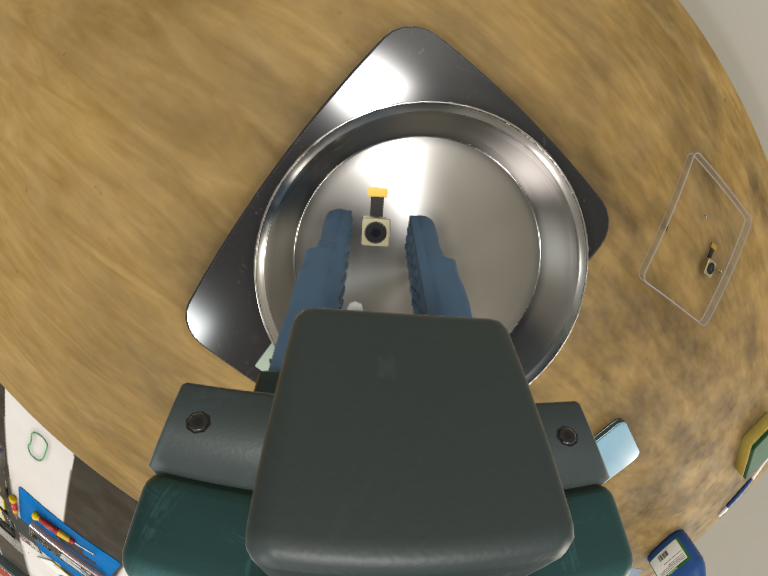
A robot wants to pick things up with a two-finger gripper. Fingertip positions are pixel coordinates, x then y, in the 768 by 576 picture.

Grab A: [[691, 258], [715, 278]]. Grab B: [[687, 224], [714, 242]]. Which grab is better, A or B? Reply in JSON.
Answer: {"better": "A", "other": "misses"}

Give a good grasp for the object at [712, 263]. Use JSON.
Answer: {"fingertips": [[691, 259], [717, 272]]}

